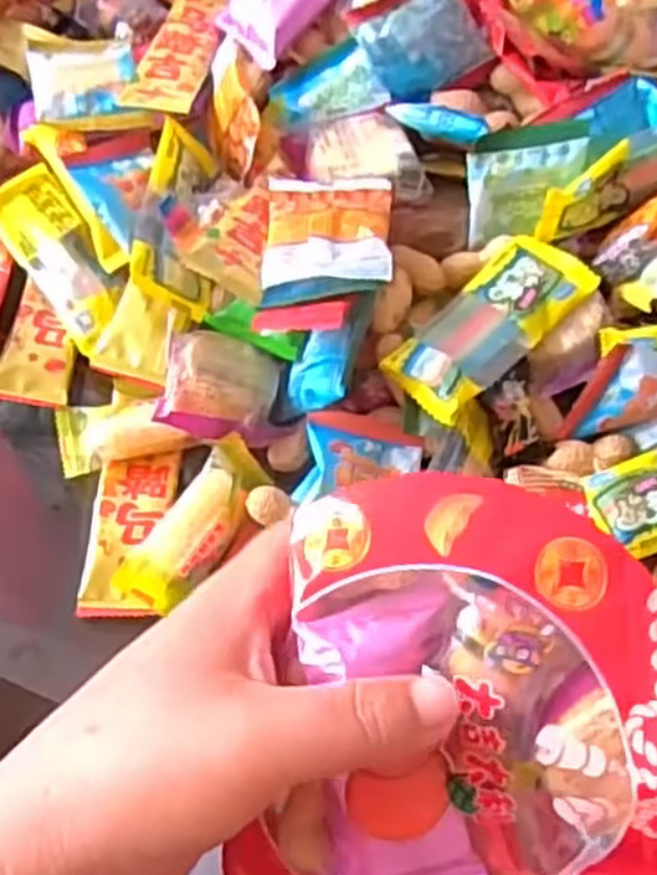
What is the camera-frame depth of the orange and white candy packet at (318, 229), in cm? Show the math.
Opposite edges: (261, 261), (392, 261)
True span across the view ≈ 5.1 cm
Apparent span = 392 - 261 = 131 px
Focal length ≈ 940 px
Distance from the camera = focal length · true span / apparent span = 940 · 5.1 / 131 = 36.6 cm
